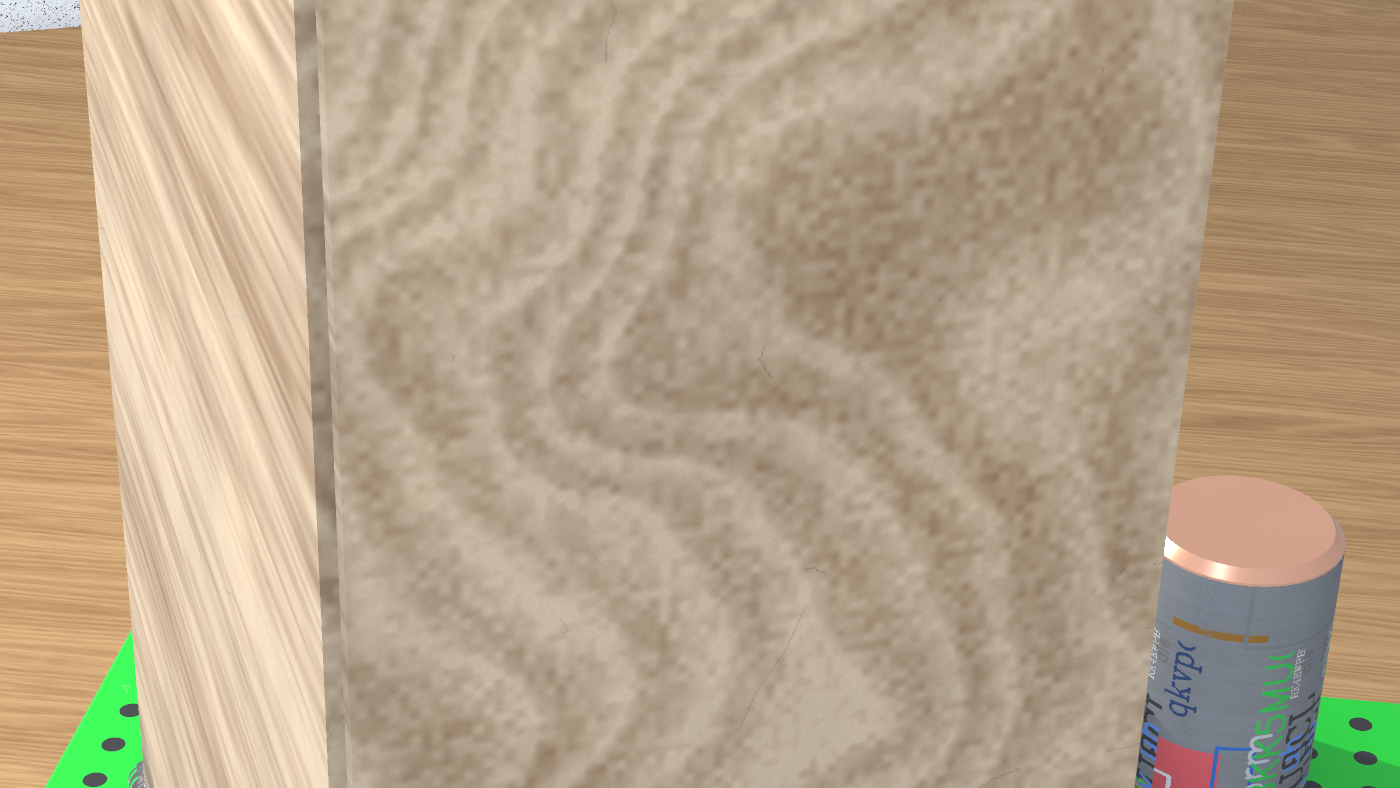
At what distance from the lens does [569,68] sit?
0.463 meters

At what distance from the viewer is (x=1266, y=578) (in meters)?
0.993

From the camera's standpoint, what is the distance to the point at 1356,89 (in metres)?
4.060

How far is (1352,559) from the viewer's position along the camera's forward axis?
9.576 feet

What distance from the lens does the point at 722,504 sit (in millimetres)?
515

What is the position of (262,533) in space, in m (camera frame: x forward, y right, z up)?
(0.562, -0.088, -0.028)

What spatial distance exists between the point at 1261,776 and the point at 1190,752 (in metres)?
0.029

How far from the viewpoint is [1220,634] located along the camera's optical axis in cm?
100.5

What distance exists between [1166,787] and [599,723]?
0.556 meters

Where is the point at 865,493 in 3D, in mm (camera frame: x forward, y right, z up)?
(525, 31, -19)

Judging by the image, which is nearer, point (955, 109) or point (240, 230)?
point (955, 109)

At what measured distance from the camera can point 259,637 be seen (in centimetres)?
58.6

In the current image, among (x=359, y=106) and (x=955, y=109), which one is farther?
(x=955, y=109)

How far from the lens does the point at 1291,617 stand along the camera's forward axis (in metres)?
1.002

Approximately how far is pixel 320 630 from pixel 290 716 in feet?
0.187

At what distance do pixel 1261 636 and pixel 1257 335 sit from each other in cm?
241.2

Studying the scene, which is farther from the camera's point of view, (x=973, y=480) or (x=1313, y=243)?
(x=1313, y=243)

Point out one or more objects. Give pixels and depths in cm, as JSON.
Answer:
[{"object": "can", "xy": [1239, 636], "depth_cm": 100.3}]
